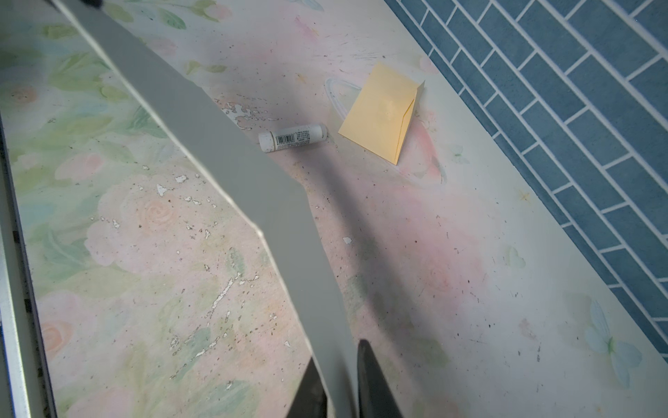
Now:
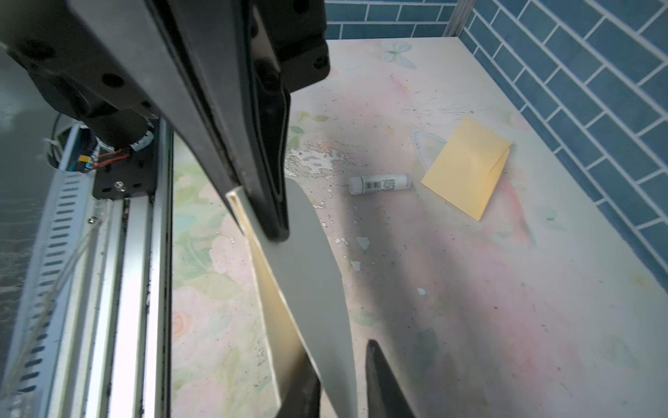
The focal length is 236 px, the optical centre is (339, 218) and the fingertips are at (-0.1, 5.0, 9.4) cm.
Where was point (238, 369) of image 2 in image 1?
[148, 366]
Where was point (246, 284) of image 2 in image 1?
[144, 271]
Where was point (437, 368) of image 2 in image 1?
[368, 307]
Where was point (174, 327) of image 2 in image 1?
[46, 342]
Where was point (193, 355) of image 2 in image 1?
[82, 367]
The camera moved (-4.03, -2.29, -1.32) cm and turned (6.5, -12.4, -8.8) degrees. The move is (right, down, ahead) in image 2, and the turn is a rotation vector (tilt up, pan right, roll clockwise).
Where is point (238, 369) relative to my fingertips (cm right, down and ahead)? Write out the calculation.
Match in image 1: (148, 366)
Lens distortion: small
Corrected for the turn = (148, 366) rotated by (-6.5, 12.4, 8.8) degrees = (192, 355)
Disparity in x = 192 - 238 = -46 px
Pixels from centre = 192 - 339 = -147 px
Depth = (focal length * move right - pixels from centre * move ahead) / disparity = (236 * (-4.03) - (-147) * (-1.32)) / (-46) = (-951.08 - 194.04) / (-46) = -1145.12 / (-46) = 24.9 cm
Right of the camera ~ -10.7 cm
Down from the camera ~ 15.0 cm
Offset = (right, down, depth) - fingertips = (-10.7, 15.0, 24.9) - (-0.1, 5.0, 9.4) = (-10.6, 10.0, 15.5) cm
Is that point where the fingertips would close? no
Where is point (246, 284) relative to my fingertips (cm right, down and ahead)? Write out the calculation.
Match in image 1: (144, 271)
Lens distortion: small
Corrected for the turn = (144, 271) rotated by (-6.5, 12.4, 8.8) degrees = (208, 267)
Disparity in x = 208 - 246 = -38 px
Pixels from centre = 208 - 339 = -131 px
Depth = (focal length * move right - pixels from centre * move ahead) / disparity = (236 * (-4.03) - (-131) * (-1.32)) / (-38) = (-951.08 - 172.92) / (-38) = -1124 / (-38) = 29.6 cm
Right of the camera ~ -11.7 cm
Down from the camera ~ 7.7 cm
Offset = (right, down, depth) - fingertips = (-11.7, 7.7, 29.6) - (-0.1, 5.0, 9.4) = (-11.6, 2.7, 20.2) cm
Is that point where the fingertips would close? no
